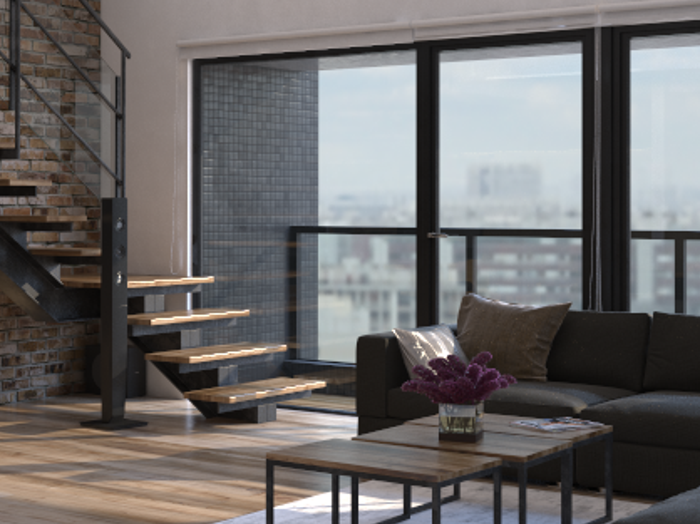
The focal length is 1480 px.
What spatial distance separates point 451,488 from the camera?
623 cm

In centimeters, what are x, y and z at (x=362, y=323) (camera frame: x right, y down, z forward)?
(6, 34, 827)

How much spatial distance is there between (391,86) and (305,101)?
1.85ft

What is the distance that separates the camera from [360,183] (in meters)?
8.25

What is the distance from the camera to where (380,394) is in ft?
22.0

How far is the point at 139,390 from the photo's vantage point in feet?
29.4

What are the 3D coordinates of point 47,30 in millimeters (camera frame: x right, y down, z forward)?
(-1536, -1176, 7416)

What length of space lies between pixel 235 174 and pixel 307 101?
0.66m

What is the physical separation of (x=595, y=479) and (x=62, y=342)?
3922 millimetres

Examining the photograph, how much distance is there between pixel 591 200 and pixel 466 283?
2.78 ft

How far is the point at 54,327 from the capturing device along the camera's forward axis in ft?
29.2

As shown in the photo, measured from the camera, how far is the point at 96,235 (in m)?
9.18

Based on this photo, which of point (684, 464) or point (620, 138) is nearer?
point (684, 464)

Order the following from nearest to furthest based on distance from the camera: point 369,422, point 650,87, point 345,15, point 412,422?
1. point 412,422
2. point 369,422
3. point 650,87
4. point 345,15

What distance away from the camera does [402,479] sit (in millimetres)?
4626

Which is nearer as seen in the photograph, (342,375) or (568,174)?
(568,174)

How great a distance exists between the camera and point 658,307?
7385 mm

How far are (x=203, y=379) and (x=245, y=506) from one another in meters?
2.48

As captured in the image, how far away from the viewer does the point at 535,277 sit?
773 cm

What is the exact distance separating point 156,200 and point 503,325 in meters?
2.81

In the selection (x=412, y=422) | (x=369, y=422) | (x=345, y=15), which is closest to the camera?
(x=412, y=422)

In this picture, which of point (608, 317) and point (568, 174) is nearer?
point (608, 317)

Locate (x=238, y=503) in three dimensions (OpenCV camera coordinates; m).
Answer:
(-0.44, 0.94, 5.86)
